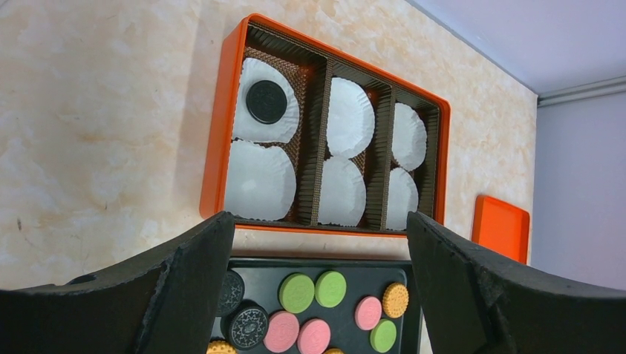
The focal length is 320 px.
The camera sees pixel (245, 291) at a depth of 34.4 cm.
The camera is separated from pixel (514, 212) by 68.3 cm.
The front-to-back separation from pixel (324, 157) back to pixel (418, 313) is 8.3 cm.
